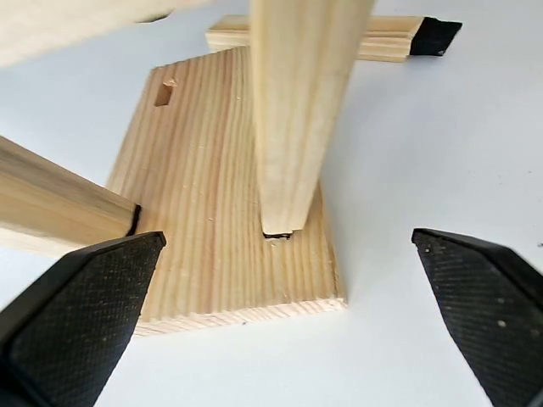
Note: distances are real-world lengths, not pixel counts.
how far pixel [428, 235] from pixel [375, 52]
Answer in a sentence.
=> distance from pixel [428, 235] to pixel [375, 52] is roughly 0.211 meters
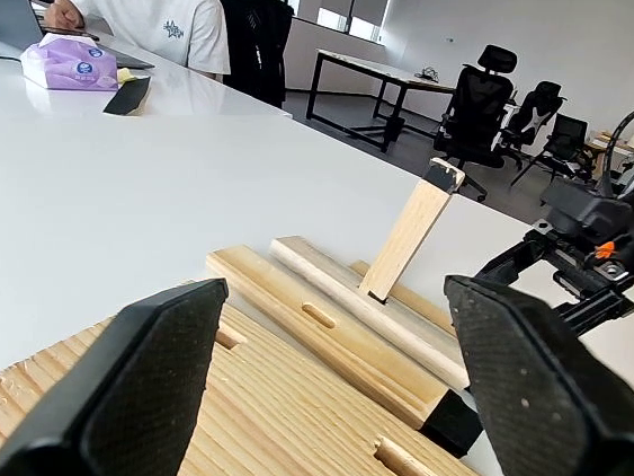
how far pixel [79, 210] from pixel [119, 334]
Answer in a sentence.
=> distance from pixel [79, 210] to pixel [119, 334] is roughly 0.344 meters
